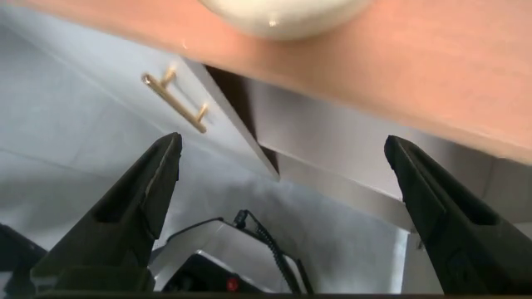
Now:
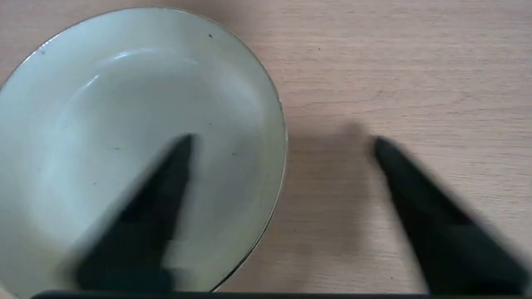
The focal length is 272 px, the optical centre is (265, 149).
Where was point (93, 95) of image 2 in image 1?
out of view
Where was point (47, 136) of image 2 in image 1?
out of view
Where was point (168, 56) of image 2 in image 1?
out of view
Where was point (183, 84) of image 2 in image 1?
out of view
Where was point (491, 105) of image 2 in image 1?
out of view
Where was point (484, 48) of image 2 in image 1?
out of view
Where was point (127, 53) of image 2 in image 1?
out of view
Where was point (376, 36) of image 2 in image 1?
out of view
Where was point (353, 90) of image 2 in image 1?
out of view
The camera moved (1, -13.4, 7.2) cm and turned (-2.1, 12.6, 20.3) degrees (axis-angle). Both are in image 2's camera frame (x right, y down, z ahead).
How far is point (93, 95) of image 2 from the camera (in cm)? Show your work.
In image 1: out of view, so can't triangulate
Depth ≈ 15.2 cm
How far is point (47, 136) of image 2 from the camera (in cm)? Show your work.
In image 1: out of view, so can't triangulate
Depth ≈ 14.8 cm
